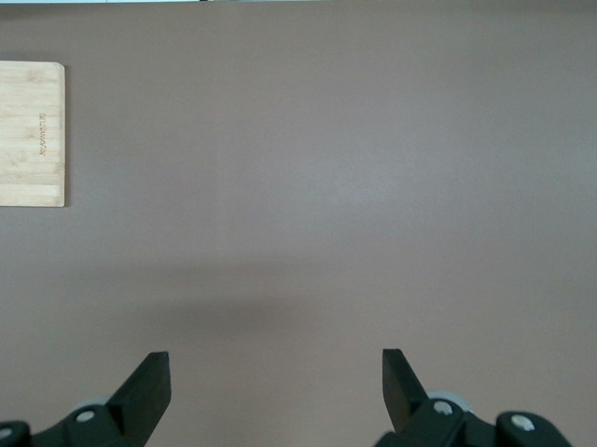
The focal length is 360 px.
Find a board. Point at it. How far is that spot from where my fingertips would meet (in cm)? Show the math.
Where the fingertips would meet: pixel (277, 356), depth ~ 16.4 cm
Board: pixel (32, 86), depth ~ 59.6 cm
Ahead = object depth - fingertip depth = 59.6 - 16.4 = 43.2 cm
Right of the fingertips ~ -43.7 cm
Down from the fingertips ~ -29.2 cm
Straight-line distance = sqrt(ahead**2 + right**2 + down**2) = sqrt(43.2**2 + (-43.7)**2 + (-29.2)**2) = 68.0 cm
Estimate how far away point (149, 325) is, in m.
0.62
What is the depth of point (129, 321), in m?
0.62
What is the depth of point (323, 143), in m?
0.61
